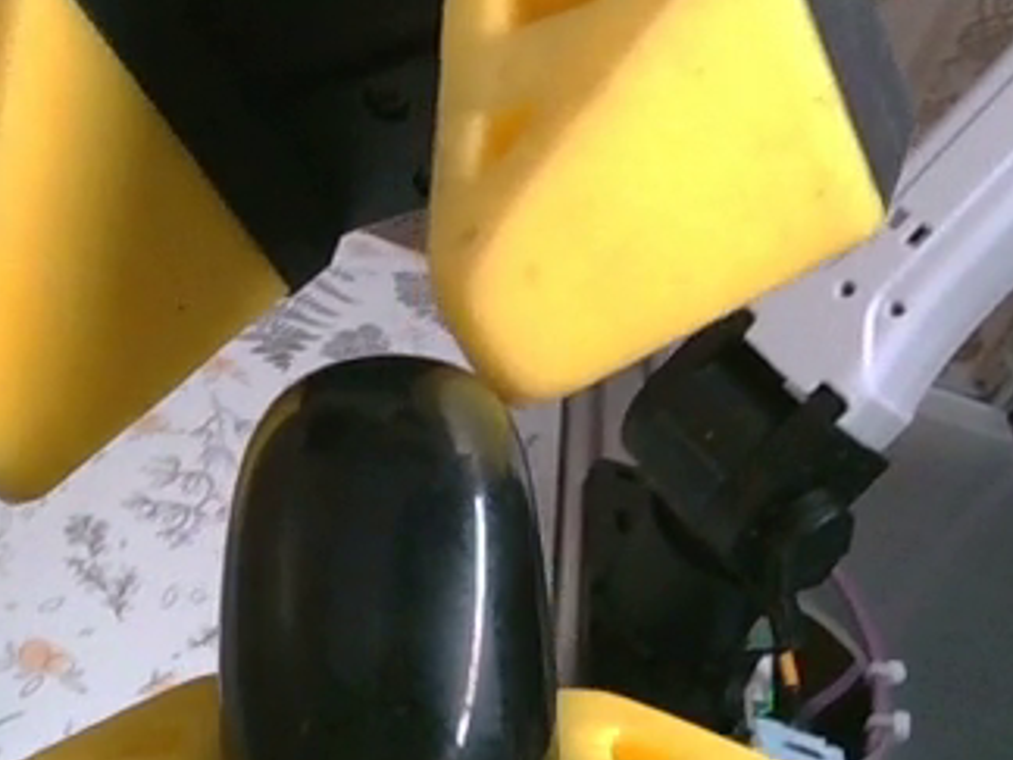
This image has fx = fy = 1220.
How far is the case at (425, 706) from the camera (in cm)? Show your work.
True size: about 1.9 cm
Endpoints: (220, 706), (554, 706)
Size in the image = 554 - 220 = 334 px
Distance = focal length * true size / size in the image = 1220 * 1.9 / 334 = 6.9 cm
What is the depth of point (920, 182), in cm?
42.9
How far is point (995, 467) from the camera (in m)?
0.722
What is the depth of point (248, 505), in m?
0.075
